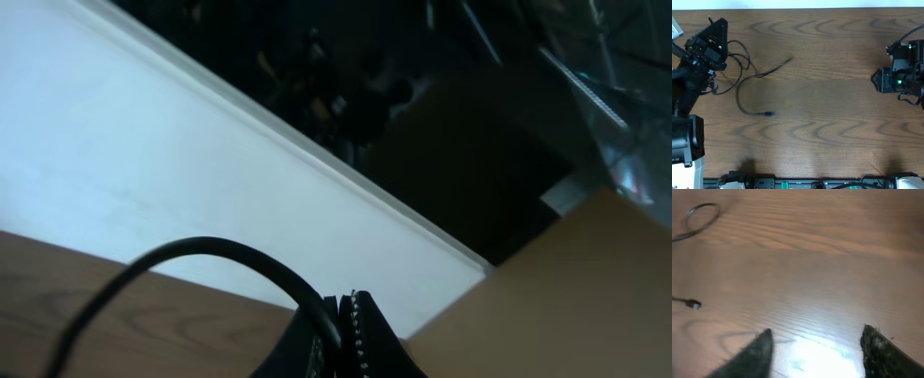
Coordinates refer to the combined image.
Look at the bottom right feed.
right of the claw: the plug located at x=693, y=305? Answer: No
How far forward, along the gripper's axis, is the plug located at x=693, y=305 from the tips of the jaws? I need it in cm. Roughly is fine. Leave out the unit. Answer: 28
